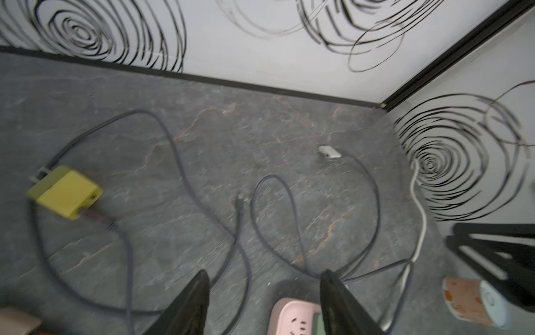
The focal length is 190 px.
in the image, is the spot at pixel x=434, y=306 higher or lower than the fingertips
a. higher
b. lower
b
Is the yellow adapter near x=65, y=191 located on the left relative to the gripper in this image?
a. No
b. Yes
b
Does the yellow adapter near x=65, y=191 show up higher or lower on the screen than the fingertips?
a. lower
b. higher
b
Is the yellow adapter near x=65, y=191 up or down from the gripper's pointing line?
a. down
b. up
a
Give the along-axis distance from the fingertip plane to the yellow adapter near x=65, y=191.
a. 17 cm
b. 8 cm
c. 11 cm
c
